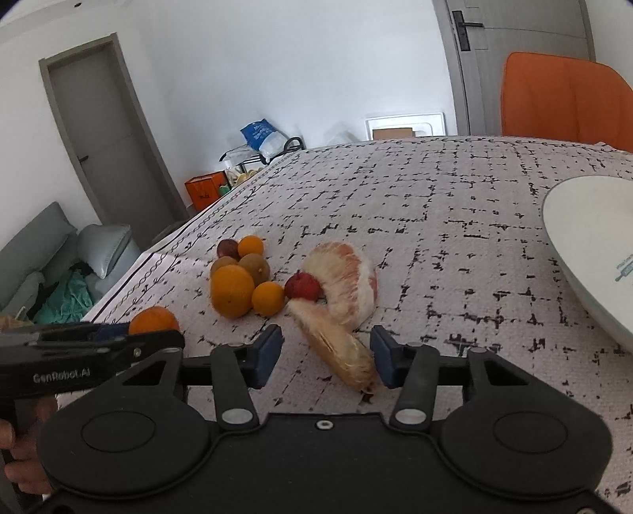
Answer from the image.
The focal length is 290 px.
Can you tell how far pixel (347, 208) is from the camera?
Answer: about 29.8 centimetres
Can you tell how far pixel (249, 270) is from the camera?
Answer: about 22.8 centimetres
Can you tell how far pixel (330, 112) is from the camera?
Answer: about 169.1 centimetres
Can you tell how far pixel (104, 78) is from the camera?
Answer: about 163.6 centimetres
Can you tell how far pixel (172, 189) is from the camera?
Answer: about 243.3 centimetres
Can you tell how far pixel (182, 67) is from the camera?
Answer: about 178.4 centimetres
